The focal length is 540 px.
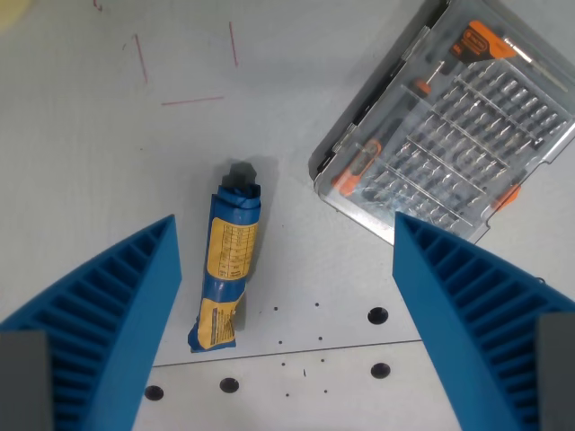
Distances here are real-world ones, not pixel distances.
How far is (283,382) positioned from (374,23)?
32.4cm

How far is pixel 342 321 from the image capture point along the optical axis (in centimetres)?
48.1

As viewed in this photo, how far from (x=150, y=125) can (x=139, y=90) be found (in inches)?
1.02

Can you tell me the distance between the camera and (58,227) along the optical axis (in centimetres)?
43.5

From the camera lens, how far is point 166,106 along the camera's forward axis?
394 mm

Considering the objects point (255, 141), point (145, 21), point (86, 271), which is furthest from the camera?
point (255, 141)

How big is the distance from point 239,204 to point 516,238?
22.9cm

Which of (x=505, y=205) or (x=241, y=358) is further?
(x=241, y=358)

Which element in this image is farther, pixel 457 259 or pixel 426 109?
pixel 426 109

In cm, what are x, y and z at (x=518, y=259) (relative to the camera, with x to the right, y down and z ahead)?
(19.1, 3.2, 45.6)

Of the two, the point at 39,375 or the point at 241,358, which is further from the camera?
the point at 241,358

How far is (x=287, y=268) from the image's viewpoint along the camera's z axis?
456 mm

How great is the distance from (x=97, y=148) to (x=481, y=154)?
0.284 metres

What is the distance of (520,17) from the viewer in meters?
0.371

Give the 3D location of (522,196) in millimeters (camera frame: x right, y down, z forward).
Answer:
(183, -20, 431)

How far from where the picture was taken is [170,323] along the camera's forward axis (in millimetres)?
476

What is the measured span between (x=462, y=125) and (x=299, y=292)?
0.189 meters

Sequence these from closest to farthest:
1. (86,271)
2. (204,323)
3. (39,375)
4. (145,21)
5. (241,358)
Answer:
(39,375), (86,271), (145,21), (204,323), (241,358)

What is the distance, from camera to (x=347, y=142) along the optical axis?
1.295 feet

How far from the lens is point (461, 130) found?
392 millimetres

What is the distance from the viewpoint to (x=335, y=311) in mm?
475

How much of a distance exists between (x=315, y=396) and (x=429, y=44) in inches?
13.02

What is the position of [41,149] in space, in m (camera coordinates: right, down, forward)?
(-0.184, -0.053, 0.407)
